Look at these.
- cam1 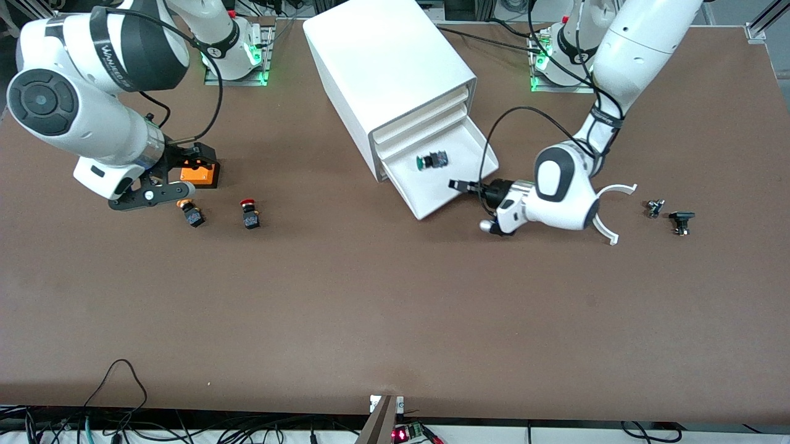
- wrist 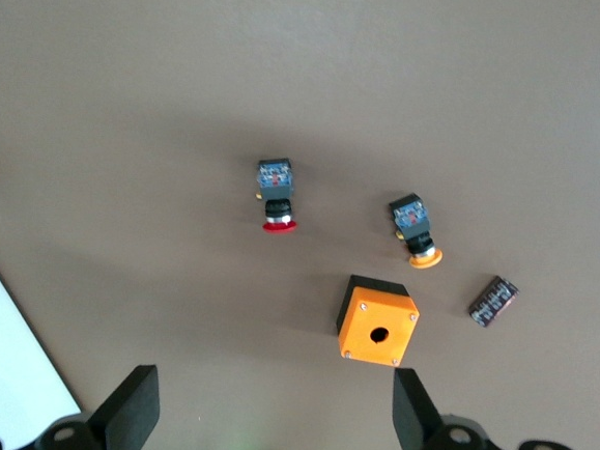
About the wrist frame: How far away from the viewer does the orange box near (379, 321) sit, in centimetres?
About 45.0 centimeters from the camera.
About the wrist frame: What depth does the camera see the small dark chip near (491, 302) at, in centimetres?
It's 49.1 centimeters away.
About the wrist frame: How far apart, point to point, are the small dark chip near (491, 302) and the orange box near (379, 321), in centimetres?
It's about 15.4 centimeters.
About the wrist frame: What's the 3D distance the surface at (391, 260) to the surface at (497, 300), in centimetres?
That's roughly 14.2 centimeters.
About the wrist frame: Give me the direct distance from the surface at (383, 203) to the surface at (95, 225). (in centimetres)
It's about 33.5 centimeters.
